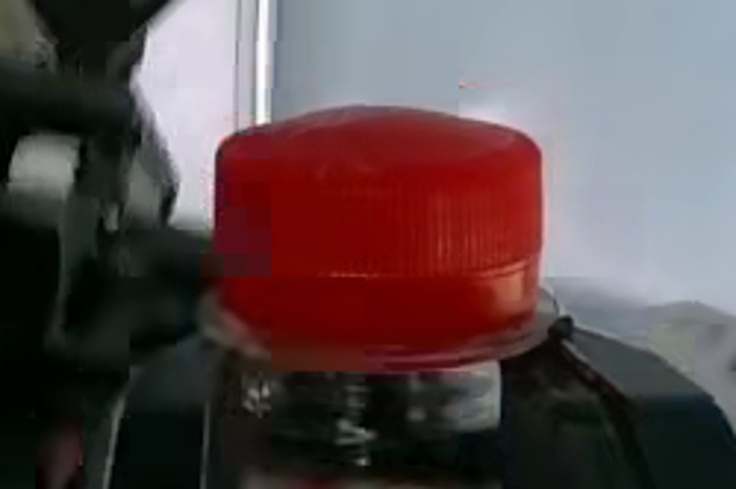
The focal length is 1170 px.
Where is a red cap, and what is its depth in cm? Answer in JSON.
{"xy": [372, 228], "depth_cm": 8.2}
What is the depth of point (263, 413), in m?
0.086
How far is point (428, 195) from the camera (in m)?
0.082
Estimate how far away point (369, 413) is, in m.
0.084
